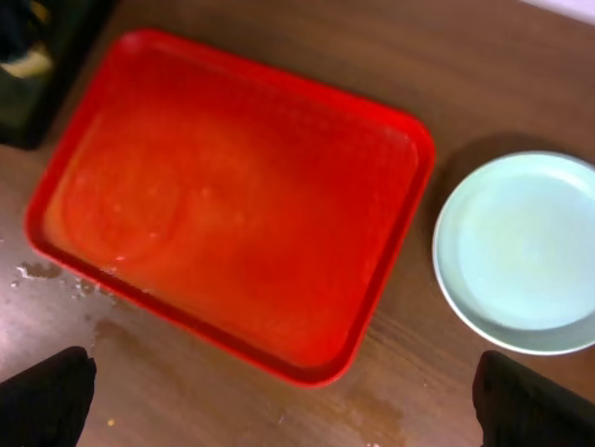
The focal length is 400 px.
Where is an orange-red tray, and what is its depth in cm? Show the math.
Pixel: (236, 198)
Edges: (172, 320), (291, 74)
Size in pixels = √((291 - 172)² + (320 - 74)²) = 273 px
True size ≈ 30.8 cm
Depth = focal length · true size / size in pixels = 400 · 30.8 / 273 = 45.1 cm
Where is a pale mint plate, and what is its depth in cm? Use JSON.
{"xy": [543, 248], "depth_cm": 39.3}
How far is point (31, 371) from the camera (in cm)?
7.7
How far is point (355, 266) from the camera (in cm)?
42.2
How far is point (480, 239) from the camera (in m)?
0.40
